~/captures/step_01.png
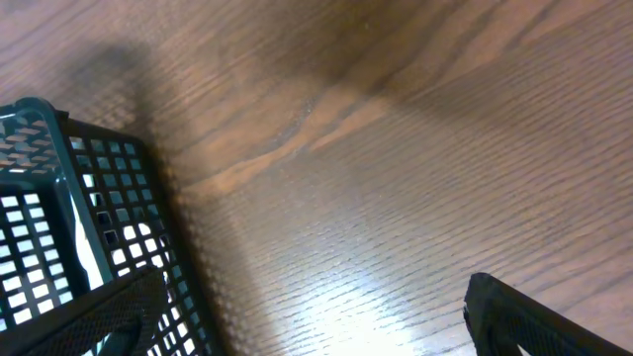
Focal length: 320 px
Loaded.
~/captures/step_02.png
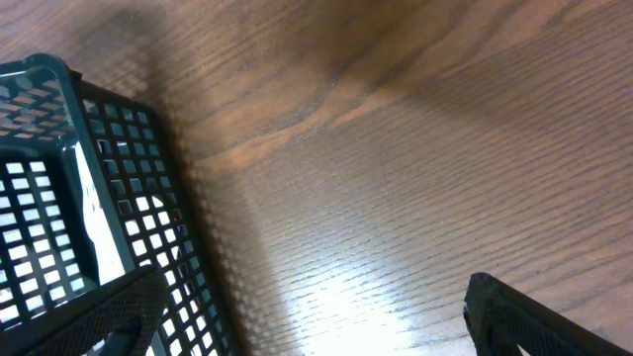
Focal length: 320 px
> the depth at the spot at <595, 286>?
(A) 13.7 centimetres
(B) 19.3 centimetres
B
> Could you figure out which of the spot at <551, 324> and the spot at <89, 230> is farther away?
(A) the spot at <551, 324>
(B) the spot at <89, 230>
B
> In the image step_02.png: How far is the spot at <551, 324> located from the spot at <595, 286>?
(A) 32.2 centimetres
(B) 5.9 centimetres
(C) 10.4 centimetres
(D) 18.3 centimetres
D
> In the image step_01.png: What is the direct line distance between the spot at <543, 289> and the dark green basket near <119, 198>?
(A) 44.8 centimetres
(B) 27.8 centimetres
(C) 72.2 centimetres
B
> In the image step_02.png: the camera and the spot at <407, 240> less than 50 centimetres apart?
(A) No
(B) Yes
B
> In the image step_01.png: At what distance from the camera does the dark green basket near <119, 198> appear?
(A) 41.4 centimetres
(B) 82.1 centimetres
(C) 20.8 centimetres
C
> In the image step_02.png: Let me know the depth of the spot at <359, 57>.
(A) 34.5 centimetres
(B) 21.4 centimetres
B
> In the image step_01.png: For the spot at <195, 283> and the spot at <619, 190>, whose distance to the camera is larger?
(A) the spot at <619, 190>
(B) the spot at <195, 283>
B
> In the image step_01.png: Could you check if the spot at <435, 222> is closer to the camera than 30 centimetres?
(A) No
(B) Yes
B
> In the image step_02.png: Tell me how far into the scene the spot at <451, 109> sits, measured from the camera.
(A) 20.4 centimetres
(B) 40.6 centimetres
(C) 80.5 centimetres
A
